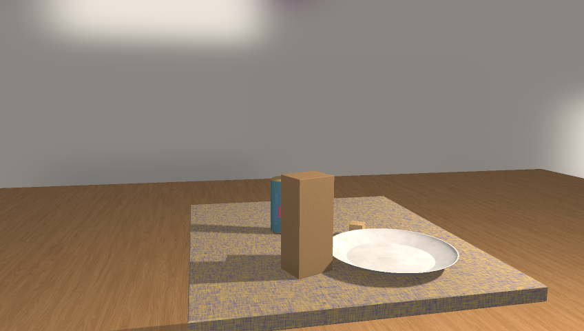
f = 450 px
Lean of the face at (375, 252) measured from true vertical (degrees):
90
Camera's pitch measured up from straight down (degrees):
81
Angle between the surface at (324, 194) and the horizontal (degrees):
90
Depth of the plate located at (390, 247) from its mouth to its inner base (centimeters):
2
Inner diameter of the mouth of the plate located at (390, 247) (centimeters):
26
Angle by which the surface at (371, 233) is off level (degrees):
29
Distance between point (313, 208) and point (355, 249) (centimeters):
21
